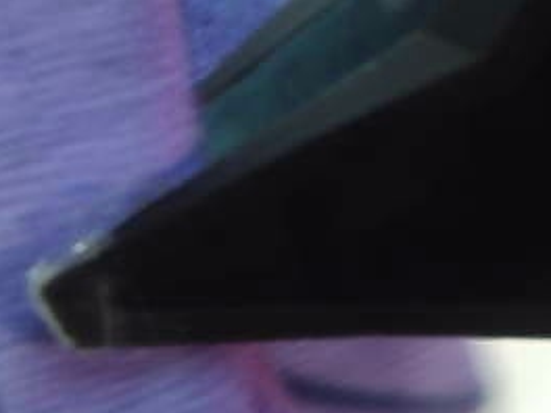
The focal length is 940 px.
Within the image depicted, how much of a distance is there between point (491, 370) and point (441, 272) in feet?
0.558

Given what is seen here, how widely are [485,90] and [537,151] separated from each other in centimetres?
1.0

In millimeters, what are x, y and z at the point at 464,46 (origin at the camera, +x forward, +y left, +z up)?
(107, -22, 18)

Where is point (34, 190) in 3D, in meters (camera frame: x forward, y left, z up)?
(0.139, 0.034, 0.002)

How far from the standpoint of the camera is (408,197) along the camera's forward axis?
0.113 meters

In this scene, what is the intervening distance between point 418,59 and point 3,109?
6.3cm

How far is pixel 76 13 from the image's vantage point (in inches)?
5.45

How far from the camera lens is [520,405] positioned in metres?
0.280

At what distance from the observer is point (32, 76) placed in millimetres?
139

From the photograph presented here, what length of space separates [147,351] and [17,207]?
2.8 centimetres

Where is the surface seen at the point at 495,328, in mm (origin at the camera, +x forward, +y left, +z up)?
(116, -27, -15)

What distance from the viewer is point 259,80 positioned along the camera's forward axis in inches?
5.63

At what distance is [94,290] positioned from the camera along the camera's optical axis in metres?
0.124

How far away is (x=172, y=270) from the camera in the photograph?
12.1 centimetres

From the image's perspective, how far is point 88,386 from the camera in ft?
0.458

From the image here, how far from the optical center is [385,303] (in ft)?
0.385

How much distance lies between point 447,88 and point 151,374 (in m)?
0.062
